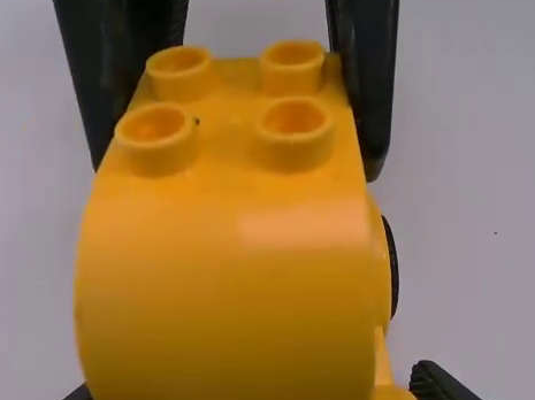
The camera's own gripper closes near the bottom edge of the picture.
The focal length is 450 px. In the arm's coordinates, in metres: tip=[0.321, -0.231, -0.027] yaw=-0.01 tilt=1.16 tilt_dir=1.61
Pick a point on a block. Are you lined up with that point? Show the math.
Block: pixel (228, 291)
Where the gripper would land if lowered vertically: (268, 390)
Gap right in the image ≈ 0.001 m
Gap up in the image ≈ -0.008 m, after correcting for the viewing angle (in raw pixels, the point is above the landing spot)
Image right, in the arm's axes = (cos(yaw), sin(yaw)) = (cos(-0.01), sin(-0.01)) = (1.000, -0.010)
Image up, in the arm's axes = (-sin(yaw), cos(yaw)) = (0.010, 1.000)
Move = gap right × image right + gap up × image up = 0.001 × (1.000, -0.010) + (-0.008) × (0.010, 1.000) = (0.001, -0.008) m
New position = tip + move = (0.321, -0.231) + (0.001, -0.008) = (0.322, -0.239) m
Length of the move = √(0.001² + (-0.008)²) = 0.008 m
Lined up (within 0.02 m)? 0.008 < 0.02, so yes
